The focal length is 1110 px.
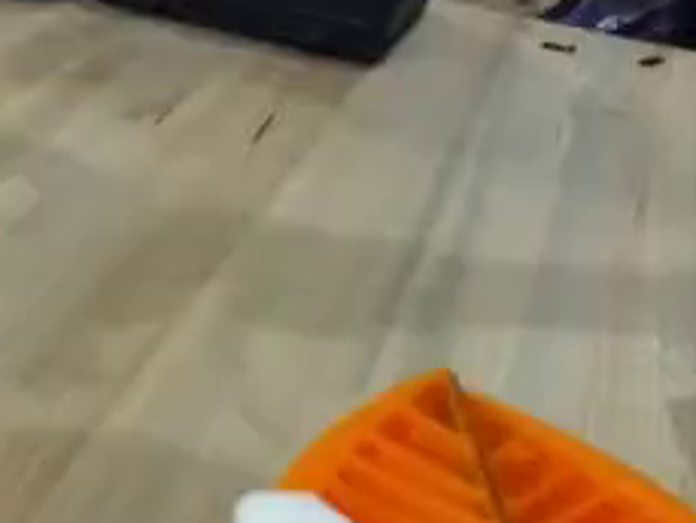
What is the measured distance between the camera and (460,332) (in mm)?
533

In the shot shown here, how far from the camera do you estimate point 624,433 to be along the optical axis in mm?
489

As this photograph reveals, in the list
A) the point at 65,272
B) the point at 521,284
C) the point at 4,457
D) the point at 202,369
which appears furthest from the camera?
the point at 521,284

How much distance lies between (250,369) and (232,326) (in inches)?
1.28

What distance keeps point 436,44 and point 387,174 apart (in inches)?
9.87

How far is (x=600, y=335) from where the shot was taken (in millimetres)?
552

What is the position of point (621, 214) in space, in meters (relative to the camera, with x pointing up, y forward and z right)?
(0.025, 0.674, 0.155)

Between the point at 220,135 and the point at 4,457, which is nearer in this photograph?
the point at 4,457

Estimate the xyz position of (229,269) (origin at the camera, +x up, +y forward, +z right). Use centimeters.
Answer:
(-0.4, 54.9, -5.9)

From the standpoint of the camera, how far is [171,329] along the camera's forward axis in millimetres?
493

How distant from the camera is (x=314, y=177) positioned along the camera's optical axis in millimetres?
652

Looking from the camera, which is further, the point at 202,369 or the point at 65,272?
the point at 65,272

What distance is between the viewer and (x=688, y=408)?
1.688 ft

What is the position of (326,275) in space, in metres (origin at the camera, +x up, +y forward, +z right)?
(-0.007, 0.559, -0.011)

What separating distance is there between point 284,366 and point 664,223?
288 millimetres

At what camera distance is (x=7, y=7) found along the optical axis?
815 mm

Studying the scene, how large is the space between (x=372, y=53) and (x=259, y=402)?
410mm

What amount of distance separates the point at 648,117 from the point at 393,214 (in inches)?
10.73

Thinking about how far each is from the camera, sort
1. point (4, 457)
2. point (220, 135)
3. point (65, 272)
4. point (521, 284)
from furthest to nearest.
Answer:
point (220, 135) → point (521, 284) → point (65, 272) → point (4, 457)

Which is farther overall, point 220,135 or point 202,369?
point 220,135

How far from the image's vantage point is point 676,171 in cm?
74.0

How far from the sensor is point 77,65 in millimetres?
742

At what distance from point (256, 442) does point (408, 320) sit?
4.95 inches
